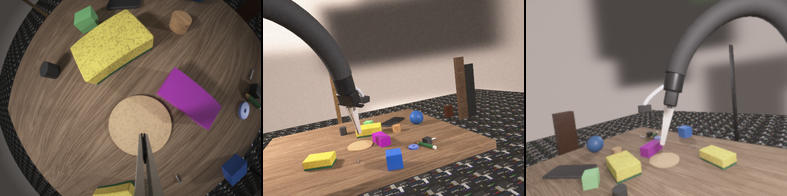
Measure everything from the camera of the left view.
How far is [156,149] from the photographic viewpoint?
0.15 meters

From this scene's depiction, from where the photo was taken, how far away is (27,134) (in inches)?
8.51

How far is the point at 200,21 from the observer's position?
0.464 feet

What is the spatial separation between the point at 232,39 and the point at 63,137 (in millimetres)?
429

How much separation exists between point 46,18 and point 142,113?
413mm

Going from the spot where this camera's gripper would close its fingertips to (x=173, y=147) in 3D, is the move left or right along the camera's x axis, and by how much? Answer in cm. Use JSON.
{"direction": "right", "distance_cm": 5.8}

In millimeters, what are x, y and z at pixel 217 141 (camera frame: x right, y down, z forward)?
(164, 82, 140)

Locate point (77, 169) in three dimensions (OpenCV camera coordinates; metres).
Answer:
(-0.121, 0.162, 0.184)

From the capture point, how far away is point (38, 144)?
8.10 inches

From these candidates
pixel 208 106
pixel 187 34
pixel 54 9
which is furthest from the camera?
pixel 54 9

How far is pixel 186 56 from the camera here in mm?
150

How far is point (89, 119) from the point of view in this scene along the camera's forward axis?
0.17 meters

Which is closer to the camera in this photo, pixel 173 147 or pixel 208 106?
pixel 208 106

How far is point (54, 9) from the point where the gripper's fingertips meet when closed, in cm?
43.9

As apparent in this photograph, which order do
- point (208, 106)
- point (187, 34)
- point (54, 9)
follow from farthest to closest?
1. point (54, 9)
2. point (187, 34)
3. point (208, 106)

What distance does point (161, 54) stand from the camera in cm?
15.6

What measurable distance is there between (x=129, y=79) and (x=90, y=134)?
0.12 m

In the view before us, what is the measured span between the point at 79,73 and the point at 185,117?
0.20m

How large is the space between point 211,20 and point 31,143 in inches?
23.09

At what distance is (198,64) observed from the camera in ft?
0.48

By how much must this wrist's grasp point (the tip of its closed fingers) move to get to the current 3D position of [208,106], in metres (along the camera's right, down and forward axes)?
(0.090, -0.032, 0.005)

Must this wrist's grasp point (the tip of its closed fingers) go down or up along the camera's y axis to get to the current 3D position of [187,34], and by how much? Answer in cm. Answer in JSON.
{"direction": "up", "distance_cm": 15.7}

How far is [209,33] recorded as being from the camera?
0.14m

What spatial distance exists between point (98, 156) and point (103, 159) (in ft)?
0.04

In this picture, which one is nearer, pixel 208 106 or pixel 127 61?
pixel 208 106

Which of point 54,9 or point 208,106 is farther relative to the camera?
point 54,9

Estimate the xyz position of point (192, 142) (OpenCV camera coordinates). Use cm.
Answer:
(10.5, 7.6, 14.9)
